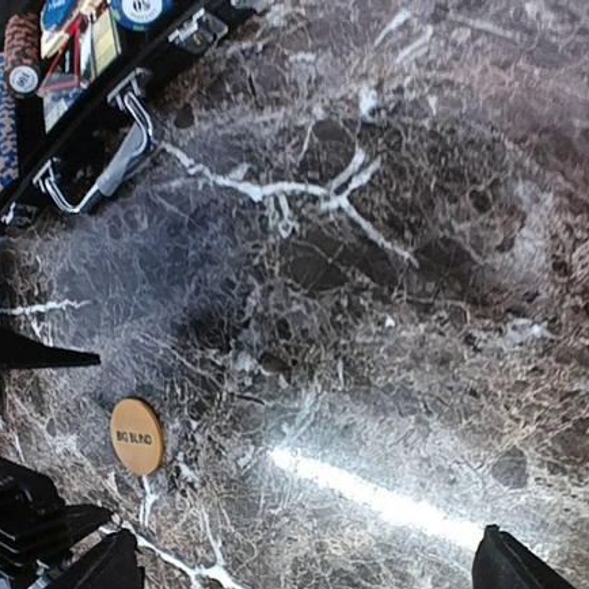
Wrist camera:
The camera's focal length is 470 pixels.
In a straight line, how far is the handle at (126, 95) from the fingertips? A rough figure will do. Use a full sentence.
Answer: The distance from the fingertips to the handle at (126, 95) is 26 cm.
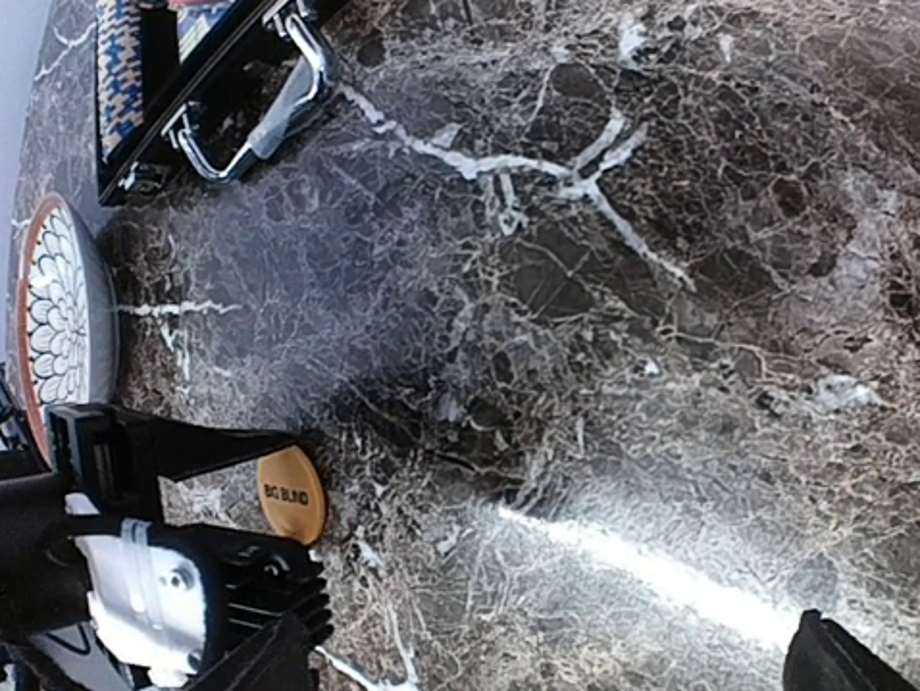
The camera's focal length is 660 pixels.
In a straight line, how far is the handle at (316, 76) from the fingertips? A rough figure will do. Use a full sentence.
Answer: The distance from the fingertips to the handle at (316, 76) is 24 cm.
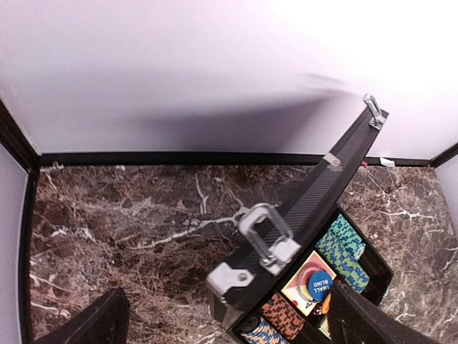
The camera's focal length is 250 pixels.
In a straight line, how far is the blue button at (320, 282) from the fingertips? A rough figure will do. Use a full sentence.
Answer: The distance from the fingertips to the blue button at (320, 282) is 31 cm.
